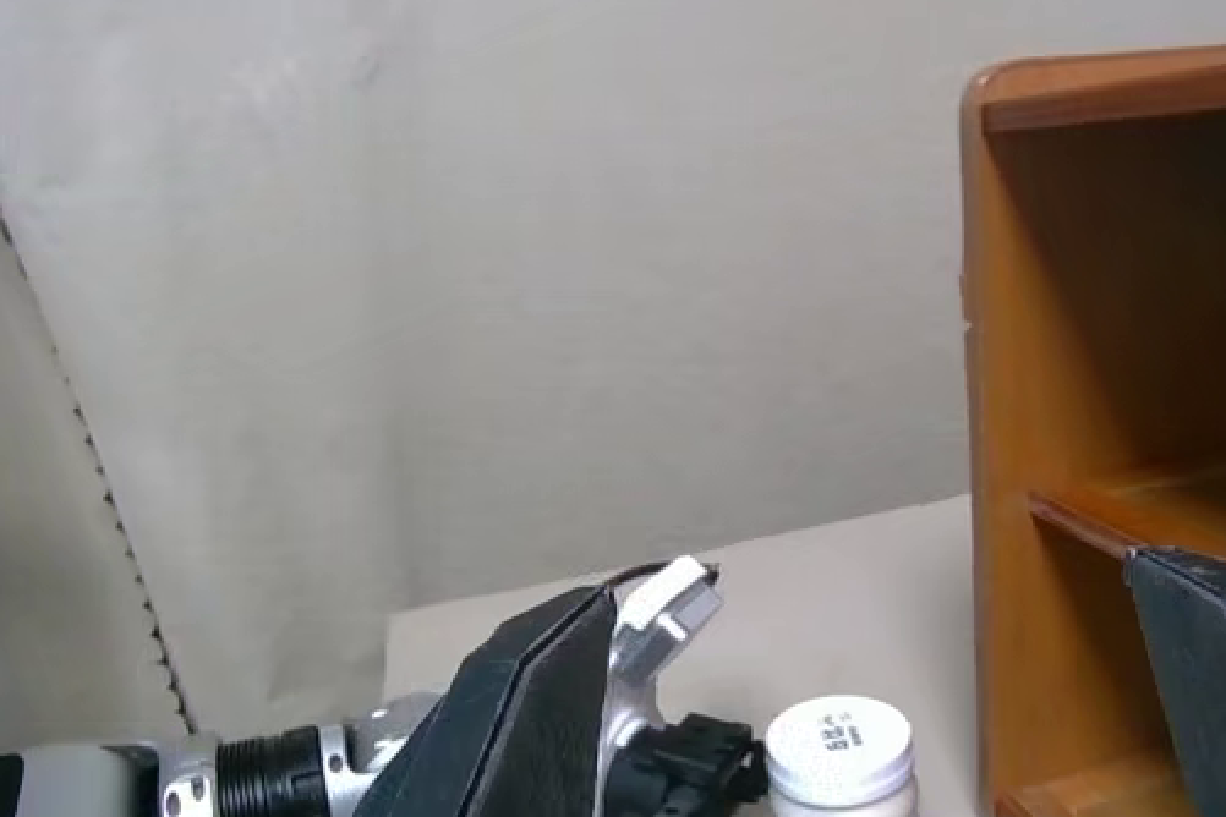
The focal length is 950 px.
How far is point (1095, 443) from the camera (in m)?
0.408
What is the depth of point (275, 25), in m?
0.631
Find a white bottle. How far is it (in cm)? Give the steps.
Location: (843, 752)
Edge pixels: (771, 805), (915, 799)
Apparent span = sqrt((915 - 771)^2 + (805 - 799)^2) = 144 px
Physical span: about 5.6 cm
Depth = focal length * physical span / apparent span = 950 * 5.6 / 144 = 36.9 cm
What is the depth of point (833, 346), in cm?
81.3
